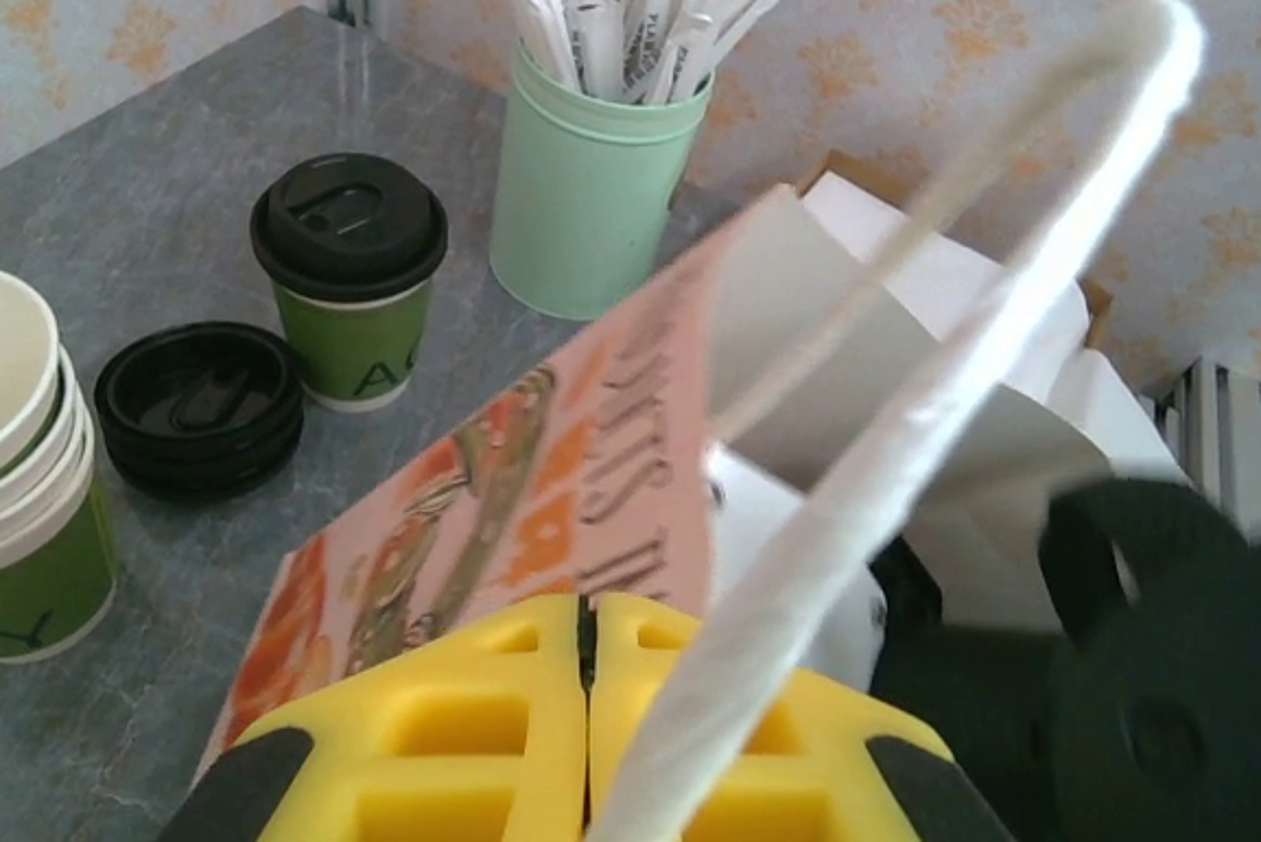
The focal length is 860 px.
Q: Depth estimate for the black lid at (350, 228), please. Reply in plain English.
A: The depth of the black lid at (350, 228) is 380 mm.
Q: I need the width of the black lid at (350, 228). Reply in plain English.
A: The black lid at (350, 228) has a width of 88 mm.
